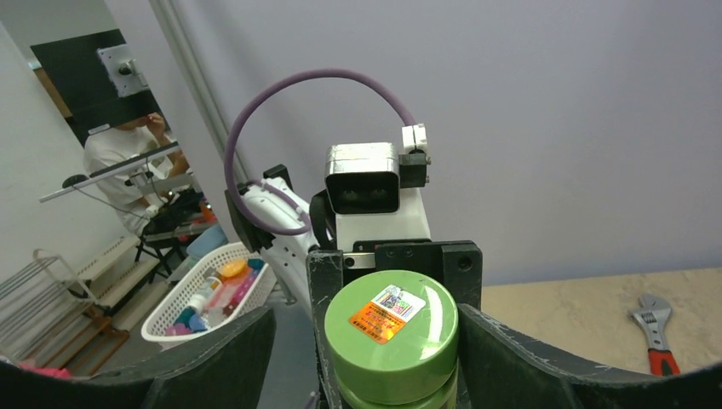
L/R offset to the green cap at [392, 315] from the tips in cm?
1.1 cm right
How far does the green cap at [392, 315] lie from the point of view of this shot in cm?
About 13.5 cm
